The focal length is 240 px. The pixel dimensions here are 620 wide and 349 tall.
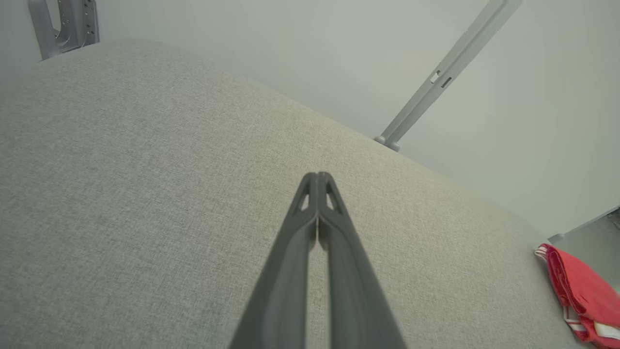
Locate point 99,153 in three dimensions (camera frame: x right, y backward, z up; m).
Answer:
(-0.190, -0.207, 0.012)

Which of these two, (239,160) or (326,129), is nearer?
(239,160)

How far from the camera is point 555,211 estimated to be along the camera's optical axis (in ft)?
3.029

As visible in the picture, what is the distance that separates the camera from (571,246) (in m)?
1.025

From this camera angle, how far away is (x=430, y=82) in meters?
0.659

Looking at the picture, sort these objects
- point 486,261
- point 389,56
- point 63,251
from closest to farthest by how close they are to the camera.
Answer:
1. point 63,251
2. point 486,261
3. point 389,56

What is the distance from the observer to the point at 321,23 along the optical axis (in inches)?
23.19

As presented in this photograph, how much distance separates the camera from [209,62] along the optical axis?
39.2cm

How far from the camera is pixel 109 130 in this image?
0.228 meters

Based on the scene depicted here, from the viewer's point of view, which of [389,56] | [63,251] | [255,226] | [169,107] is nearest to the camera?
[63,251]

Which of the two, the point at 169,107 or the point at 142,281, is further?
the point at 169,107

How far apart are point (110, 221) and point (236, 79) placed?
0.286m

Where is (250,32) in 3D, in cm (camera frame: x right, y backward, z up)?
(-15.7, -62.1, 35.9)

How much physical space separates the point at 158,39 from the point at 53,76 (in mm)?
504

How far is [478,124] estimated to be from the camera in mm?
720

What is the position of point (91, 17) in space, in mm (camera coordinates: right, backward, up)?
(-605, -616, 417)

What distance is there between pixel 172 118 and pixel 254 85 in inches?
6.83

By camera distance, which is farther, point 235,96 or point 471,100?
point 471,100

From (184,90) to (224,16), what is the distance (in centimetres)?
41.0

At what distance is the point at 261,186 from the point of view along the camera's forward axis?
0.851ft

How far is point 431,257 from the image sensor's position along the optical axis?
304mm

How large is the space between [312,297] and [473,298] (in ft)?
0.744

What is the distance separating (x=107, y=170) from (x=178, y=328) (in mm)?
145
